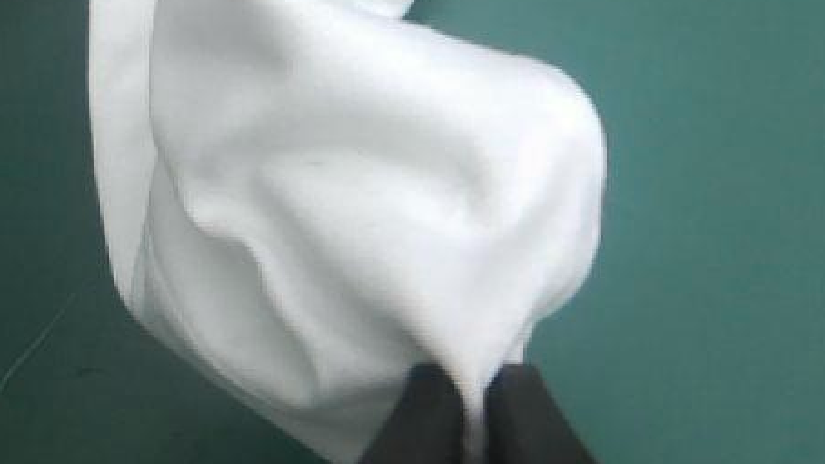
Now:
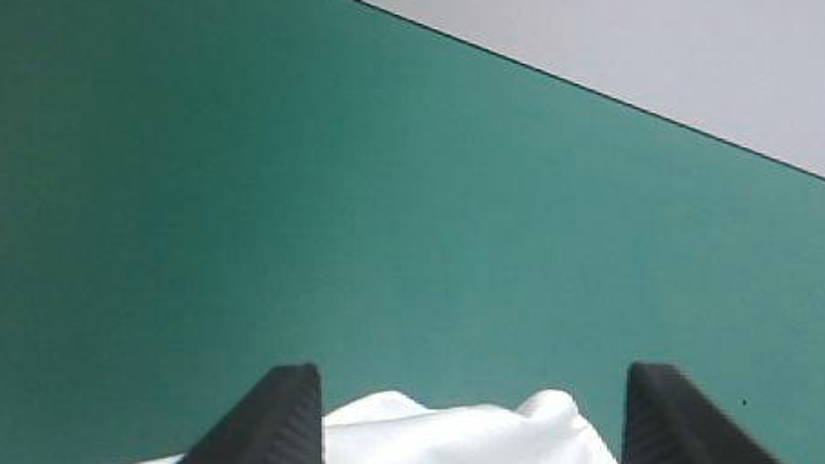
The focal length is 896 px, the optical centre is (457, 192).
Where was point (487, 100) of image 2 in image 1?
out of view
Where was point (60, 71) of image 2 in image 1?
out of view
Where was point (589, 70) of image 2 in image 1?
out of view
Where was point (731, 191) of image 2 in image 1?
out of view
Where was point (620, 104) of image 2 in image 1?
out of view
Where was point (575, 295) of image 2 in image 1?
out of view
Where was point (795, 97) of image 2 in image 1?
out of view
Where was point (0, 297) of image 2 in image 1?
out of view
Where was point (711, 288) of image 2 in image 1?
out of view
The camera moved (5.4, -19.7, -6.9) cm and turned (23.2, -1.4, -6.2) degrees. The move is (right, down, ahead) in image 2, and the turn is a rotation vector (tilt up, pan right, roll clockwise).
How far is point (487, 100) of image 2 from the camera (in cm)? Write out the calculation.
In image 1: out of view, so can't triangulate
Estimated depth ≈ 48.7 cm
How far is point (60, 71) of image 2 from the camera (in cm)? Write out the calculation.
In image 1: out of view, so can't triangulate
Estimated depth ≈ 46.1 cm
